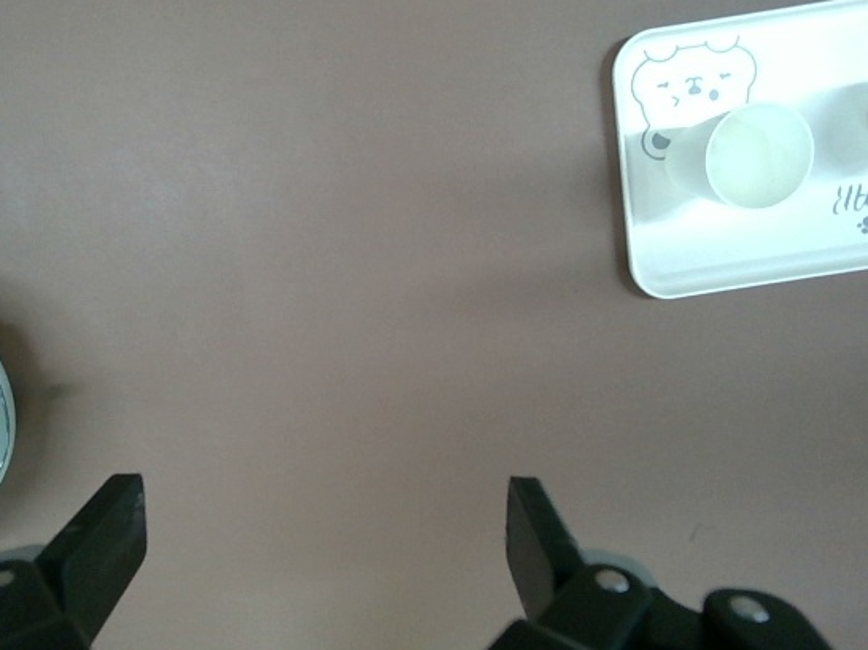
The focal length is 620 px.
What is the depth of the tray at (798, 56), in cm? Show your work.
Real size ≈ 22.2 cm
Edges: (737, 15), (762, 283)
Size in pixels = √((762 − 737)² + (283 − 15)²) = 269 px
Depth = focal length × real size ÷ size in pixels = 620 × 22.2 ÷ 269 = 51.2 cm
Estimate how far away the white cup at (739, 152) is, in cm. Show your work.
Real size ≈ 7.0 cm
Edges: (739, 108), (739, 205)
Size in pixels = 205 − 108 = 97 px
Depth = focal length × real size ÷ size in pixels = 620 × 7.0 ÷ 97 = 44.7 cm
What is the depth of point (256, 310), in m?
0.536
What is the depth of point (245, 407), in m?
0.549
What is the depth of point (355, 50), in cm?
50.2
